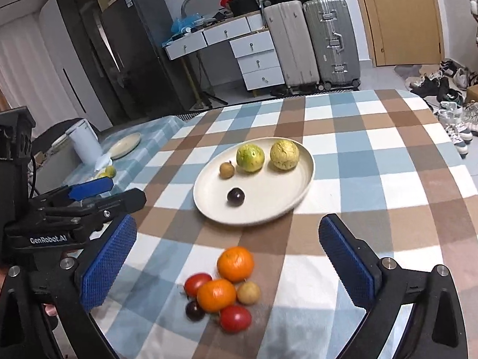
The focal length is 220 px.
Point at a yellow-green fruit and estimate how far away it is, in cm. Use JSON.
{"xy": [284, 154], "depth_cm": 34.4}
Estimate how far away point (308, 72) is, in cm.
171.3
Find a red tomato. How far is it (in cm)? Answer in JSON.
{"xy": [234, 318], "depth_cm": 17.4}
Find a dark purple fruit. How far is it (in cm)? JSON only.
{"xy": [236, 195], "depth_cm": 32.8}
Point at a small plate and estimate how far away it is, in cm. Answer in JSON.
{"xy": [272, 191], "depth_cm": 34.0}
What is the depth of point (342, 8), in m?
1.263
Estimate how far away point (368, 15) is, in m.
1.595
